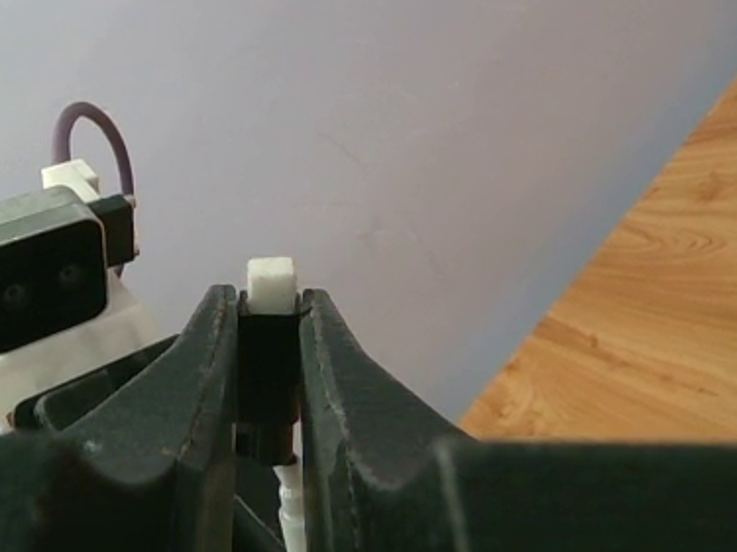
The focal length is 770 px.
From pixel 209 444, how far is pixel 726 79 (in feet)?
3.06

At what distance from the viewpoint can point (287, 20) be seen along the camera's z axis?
2.536 ft

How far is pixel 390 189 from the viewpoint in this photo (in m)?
0.82

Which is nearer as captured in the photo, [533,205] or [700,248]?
[700,248]

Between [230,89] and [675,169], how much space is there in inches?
17.84

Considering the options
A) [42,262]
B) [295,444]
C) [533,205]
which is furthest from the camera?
[533,205]

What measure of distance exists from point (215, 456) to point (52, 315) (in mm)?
174

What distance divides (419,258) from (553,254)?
149mm

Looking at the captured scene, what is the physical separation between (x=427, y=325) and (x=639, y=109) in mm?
334

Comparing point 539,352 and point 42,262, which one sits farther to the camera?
point 539,352

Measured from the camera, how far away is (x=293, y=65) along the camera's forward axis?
2.560 feet

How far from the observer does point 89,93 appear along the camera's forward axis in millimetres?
738

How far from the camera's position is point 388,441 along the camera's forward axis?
0.262ft

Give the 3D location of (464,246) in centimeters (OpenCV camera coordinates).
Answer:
(10.1, -3.3, 84.1)

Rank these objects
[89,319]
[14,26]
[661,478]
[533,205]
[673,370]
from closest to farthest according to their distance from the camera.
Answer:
[661,478]
[89,319]
[673,370]
[14,26]
[533,205]

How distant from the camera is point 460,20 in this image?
2.663 ft

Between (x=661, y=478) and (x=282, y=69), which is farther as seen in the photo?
(x=282, y=69)

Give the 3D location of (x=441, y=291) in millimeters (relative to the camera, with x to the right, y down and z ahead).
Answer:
(76, 15, 841)

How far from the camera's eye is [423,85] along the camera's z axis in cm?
81.1

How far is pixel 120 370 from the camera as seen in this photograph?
0.762 feet

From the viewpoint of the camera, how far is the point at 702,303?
605 millimetres

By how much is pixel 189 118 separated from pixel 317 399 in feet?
2.33

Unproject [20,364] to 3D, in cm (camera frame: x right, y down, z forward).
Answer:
(-10.8, 2.8, 23.0)
